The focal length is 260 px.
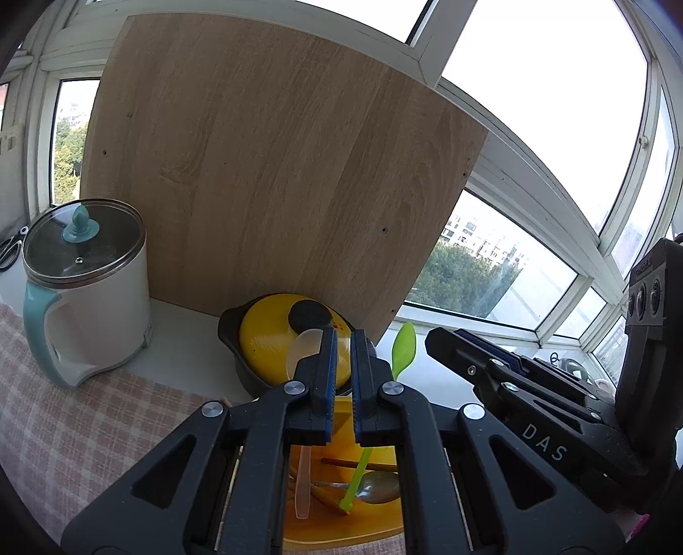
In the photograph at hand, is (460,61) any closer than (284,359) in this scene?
No

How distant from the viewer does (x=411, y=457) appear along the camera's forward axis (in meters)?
0.050

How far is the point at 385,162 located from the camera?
309 mm

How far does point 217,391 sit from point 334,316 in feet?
0.596

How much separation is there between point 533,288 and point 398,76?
73.6cm

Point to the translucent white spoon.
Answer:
[304, 346]

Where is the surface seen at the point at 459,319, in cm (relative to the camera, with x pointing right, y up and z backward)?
(30.9, -13.1, -64.0)

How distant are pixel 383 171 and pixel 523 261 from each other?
1.758 feet

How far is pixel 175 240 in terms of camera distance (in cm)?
30.4

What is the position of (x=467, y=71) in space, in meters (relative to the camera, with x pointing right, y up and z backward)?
(0.221, 0.352, -0.327)

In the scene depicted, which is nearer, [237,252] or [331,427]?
[331,427]

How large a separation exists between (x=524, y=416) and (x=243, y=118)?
1.126ft

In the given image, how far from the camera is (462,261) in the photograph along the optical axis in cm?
55.8

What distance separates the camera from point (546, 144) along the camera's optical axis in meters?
0.416

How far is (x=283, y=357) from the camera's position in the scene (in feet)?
0.852

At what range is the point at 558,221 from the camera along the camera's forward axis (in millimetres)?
443

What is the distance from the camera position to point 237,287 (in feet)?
1.172

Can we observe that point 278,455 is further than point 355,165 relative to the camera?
No
